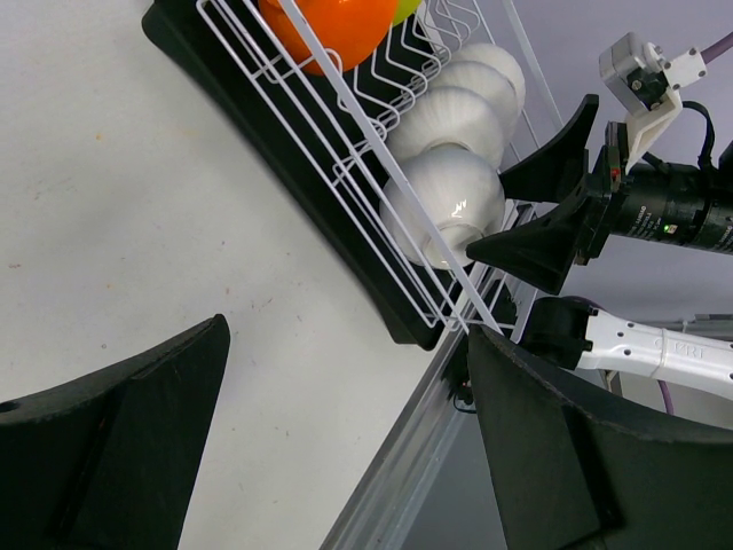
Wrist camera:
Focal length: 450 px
(1) Can you tell me which is farther away, point x=42, y=177 or point x=171, y=248?
Solution: point x=171, y=248
(2) depth from camera for point x=144, y=212
Solution: 34.2 cm
(3) Report the depth value at point x=24, y=34.
Solution: 29.8 cm
